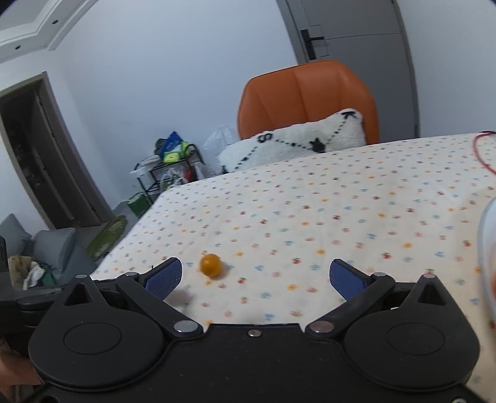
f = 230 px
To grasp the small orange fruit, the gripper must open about 2.4 cm.
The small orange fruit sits 22.6 cm from the camera.
